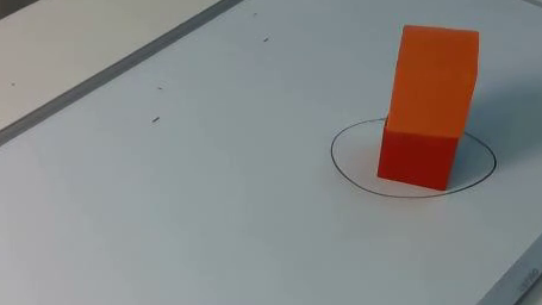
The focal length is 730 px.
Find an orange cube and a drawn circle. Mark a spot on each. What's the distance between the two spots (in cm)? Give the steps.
Orange cube: pixel (436, 67), depth: about 47.2 cm
Drawn circle: pixel (354, 150), depth: about 55.9 cm
Offset across the image: about 6.1 cm
Depth offset = 55.9 - 47.2 = 8.7 cm
Straight-line distance = sqrt(offset across the image^2 + depth offset^2) = sqrt(6.1^2 + 8.7^2) = 10.6 cm
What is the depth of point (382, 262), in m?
0.487
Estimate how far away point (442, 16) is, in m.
0.680
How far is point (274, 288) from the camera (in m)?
0.477
